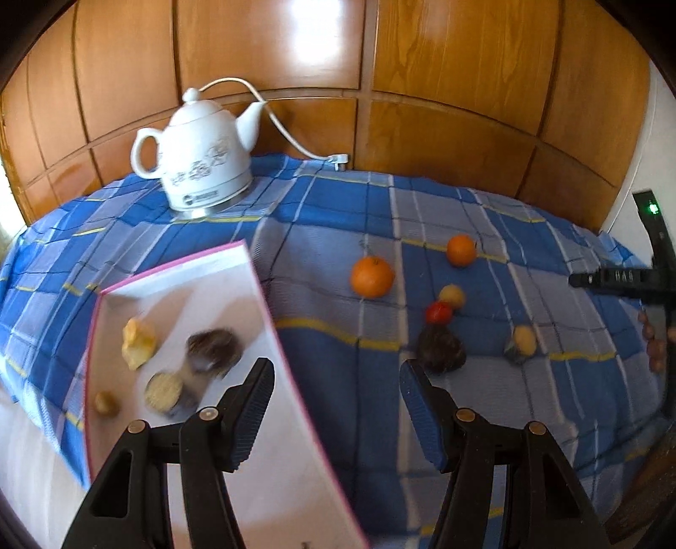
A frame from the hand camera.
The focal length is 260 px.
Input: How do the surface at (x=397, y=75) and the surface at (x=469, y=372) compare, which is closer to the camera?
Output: surface at (x=469, y=372)
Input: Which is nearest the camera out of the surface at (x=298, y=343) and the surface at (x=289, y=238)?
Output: surface at (x=298, y=343)
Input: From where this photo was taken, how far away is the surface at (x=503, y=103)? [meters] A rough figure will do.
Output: 0.32
